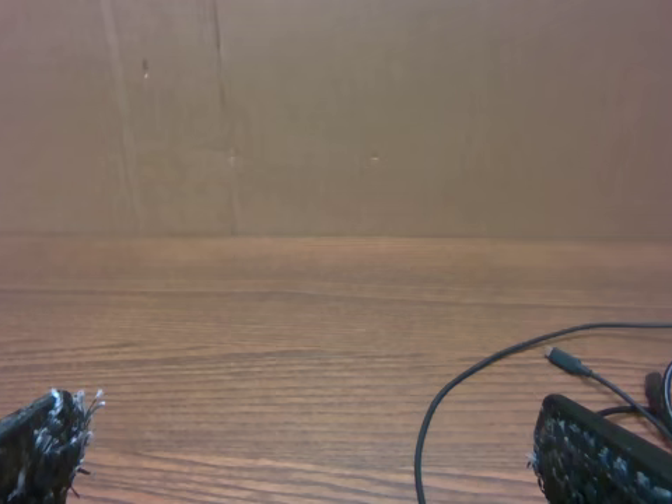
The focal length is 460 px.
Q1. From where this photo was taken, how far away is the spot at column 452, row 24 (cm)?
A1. 52.6 cm

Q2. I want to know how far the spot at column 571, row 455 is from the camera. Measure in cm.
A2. 8.6 cm

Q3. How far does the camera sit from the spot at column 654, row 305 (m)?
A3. 0.476 m

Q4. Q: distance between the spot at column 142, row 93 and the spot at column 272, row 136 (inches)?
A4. 7.0 in

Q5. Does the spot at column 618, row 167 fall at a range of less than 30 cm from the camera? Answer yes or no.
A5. No

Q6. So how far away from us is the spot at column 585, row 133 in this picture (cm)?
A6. 56.9 cm

